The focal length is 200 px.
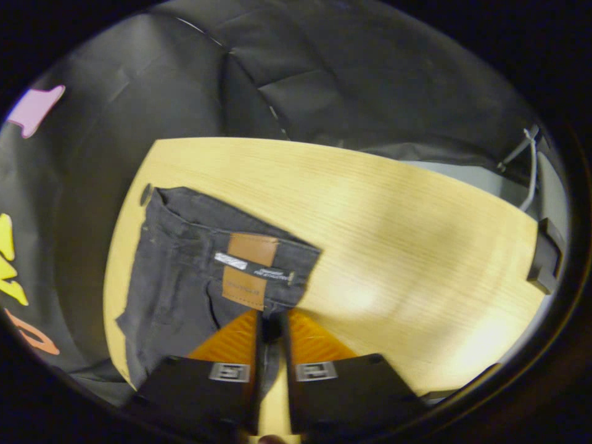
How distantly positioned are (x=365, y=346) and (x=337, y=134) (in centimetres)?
87.5

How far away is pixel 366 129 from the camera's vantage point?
73.1 centimetres

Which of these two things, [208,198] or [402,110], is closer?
[208,198]

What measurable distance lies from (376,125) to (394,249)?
79.6 cm

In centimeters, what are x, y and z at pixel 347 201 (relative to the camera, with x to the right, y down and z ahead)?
(3.9, -1.8, 14.4)

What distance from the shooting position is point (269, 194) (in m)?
0.17

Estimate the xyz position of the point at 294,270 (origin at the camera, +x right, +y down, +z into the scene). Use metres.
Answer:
(-0.001, 0.041, 0.143)

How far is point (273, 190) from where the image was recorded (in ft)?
0.56

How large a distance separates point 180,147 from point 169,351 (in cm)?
36.6

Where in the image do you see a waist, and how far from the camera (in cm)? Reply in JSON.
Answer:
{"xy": [220, 259], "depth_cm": 16.6}

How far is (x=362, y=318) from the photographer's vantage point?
117 millimetres

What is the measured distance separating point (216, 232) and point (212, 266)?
37 mm

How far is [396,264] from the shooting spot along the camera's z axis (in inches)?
4.69

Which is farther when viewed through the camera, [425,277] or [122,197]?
[122,197]

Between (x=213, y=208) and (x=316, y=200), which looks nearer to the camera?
(x=316, y=200)

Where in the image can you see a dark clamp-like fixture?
(544, 256)

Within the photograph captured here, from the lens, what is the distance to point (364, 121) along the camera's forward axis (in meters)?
0.68

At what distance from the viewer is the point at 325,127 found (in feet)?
2.47

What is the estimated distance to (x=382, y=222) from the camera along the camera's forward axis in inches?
5.12
